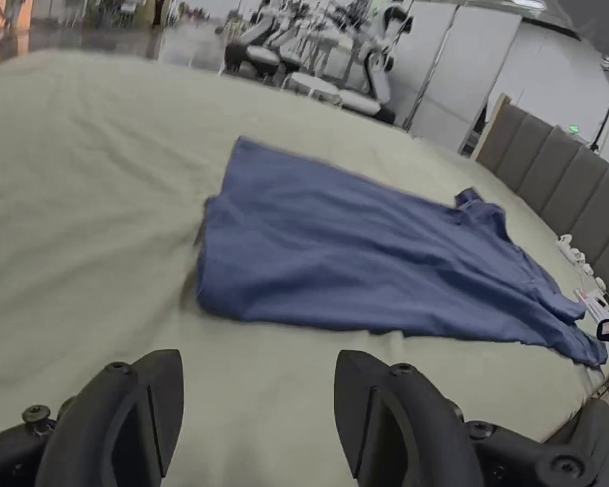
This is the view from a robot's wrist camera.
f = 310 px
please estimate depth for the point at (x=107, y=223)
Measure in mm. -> The point at (x=107, y=223) sits about 243 millimetres away.
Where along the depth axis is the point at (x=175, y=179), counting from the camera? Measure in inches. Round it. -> I'd say 13 inches.
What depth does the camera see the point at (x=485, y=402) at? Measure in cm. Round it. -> I'd say 24 centimetres.
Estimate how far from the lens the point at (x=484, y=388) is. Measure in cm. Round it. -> It's 26 centimetres away.
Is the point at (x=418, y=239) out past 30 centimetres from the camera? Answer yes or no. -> yes
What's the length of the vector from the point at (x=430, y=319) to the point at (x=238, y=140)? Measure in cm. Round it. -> roughly 38 centimetres
